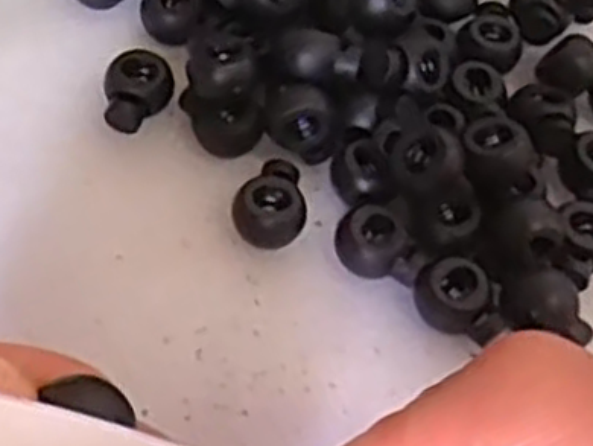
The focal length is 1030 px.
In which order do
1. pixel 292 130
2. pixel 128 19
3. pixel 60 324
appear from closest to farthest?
1. pixel 60 324
2. pixel 292 130
3. pixel 128 19

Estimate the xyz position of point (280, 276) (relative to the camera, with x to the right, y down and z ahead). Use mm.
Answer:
(-4, 14, 269)

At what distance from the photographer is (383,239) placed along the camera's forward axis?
0.265 meters

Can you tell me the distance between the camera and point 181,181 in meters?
0.280

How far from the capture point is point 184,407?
0.807 ft

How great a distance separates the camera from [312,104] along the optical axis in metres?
0.275

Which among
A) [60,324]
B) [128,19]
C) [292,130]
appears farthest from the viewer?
[128,19]

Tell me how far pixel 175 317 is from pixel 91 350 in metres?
0.022

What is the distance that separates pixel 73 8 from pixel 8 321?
0.106 metres

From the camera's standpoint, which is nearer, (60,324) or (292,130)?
(60,324)

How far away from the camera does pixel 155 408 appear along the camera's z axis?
245mm

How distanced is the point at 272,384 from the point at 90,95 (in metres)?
0.100

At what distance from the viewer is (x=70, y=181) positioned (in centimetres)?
27.6

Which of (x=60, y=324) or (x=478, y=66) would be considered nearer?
(x=60, y=324)

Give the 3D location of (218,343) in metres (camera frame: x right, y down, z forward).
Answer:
(-0.019, 0.030, 0.257)

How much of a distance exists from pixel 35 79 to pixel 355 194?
98mm

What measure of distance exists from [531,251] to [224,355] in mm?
82

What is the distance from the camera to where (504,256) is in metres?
0.264

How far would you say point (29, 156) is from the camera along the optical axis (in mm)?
279

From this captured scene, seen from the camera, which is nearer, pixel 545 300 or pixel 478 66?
pixel 545 300

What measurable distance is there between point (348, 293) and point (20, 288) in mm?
84

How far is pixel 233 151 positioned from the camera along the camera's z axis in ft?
0.929

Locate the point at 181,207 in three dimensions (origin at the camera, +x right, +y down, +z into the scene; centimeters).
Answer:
(-3.1, -0.4, 27.5)
